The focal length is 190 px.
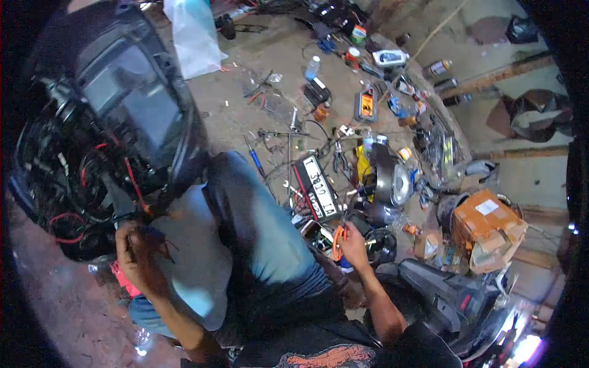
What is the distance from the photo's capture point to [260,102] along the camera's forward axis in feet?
2.88

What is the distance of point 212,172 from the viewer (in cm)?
36.9

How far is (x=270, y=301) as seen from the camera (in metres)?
0.42

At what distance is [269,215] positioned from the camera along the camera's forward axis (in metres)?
0.39

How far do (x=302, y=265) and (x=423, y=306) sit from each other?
1.566 feet

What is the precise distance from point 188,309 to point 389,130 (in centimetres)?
117.7

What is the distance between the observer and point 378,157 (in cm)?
75.0

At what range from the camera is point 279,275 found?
41.6cm

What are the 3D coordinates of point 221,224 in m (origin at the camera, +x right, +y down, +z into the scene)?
(-0.158, 0.085, 0.380)

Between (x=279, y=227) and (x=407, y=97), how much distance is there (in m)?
1.10

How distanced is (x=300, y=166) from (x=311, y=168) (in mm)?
62

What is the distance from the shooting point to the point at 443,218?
89.0cm

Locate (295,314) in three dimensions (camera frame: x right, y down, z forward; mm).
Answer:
(3, 344, 417)

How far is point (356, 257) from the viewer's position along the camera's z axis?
1.423 ft

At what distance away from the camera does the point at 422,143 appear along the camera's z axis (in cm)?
94.6

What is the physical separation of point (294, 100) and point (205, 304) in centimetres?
92.1

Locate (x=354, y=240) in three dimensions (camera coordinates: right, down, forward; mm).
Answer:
(163, 149, 477)
